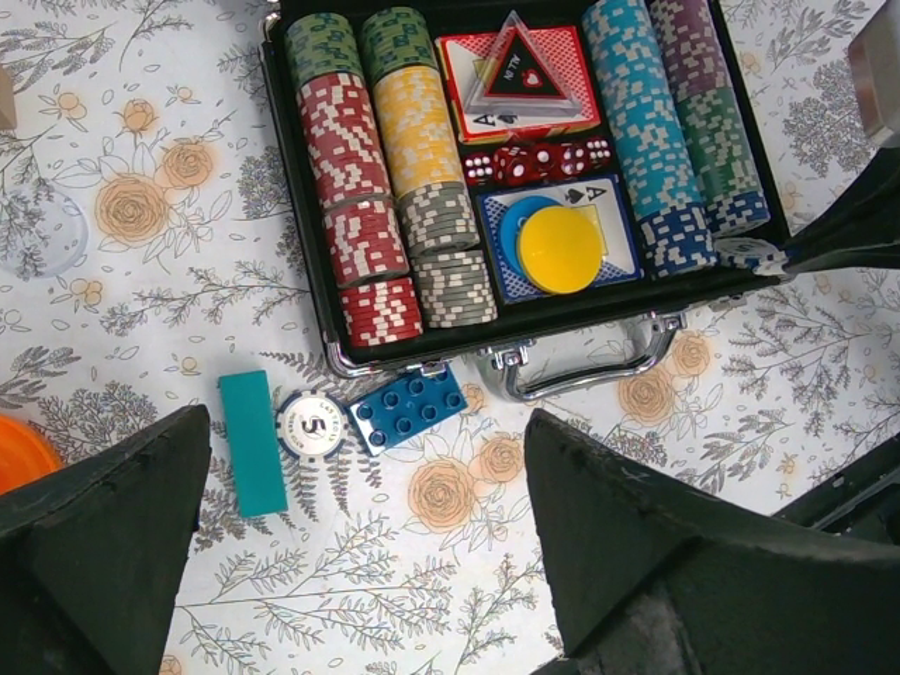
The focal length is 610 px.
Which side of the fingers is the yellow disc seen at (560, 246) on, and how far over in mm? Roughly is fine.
107 millimeters right to line up with the yellow disc seen at (560, 246).

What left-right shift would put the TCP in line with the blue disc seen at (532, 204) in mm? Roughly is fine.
Around 93 millimeters right.

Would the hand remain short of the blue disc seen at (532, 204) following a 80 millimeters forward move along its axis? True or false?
true

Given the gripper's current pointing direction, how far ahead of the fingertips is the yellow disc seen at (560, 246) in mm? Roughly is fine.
177 millimeters more.

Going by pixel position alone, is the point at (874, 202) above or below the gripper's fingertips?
The point at (874, 202) appears above the gripper's fingertips in the photo.

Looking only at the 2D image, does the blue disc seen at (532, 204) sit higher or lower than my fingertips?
The blue disc seen at (532, 204) is higher in the 2D image.

